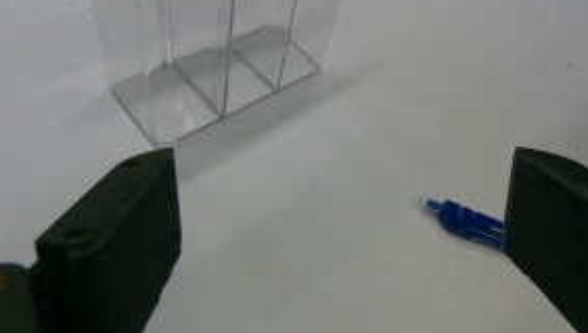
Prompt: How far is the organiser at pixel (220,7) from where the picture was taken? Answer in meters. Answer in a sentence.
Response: The camera sees the organiser at pixel (220,7) at a depth of 0.199 meters.

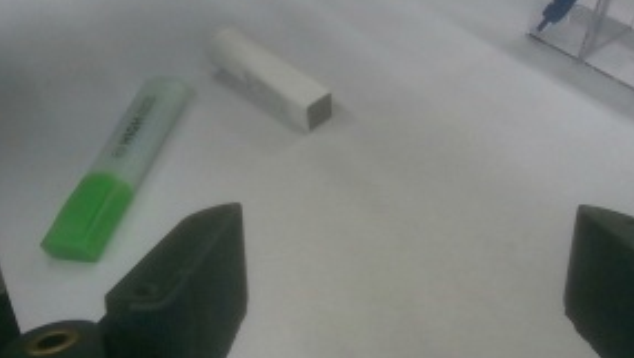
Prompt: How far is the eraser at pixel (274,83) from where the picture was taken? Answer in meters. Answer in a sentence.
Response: The camera sees the eraser at pixel (274,83) at a depth of 0.267 meters.

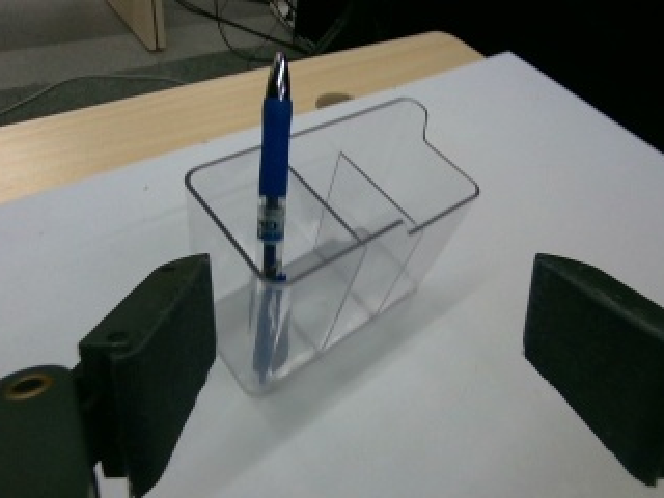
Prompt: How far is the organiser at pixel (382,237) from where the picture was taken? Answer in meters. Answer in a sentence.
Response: The camera sees the organiser at pixel (382,237) at a depth of 0.170 meters.

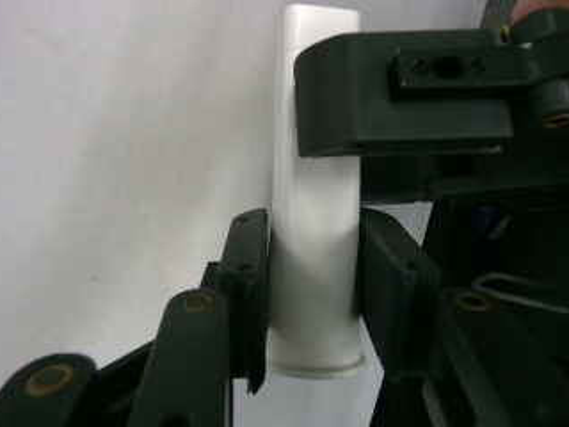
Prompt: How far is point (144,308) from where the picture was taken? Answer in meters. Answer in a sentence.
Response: The camera sees point (144,308) at a depth of 0.157 meters.

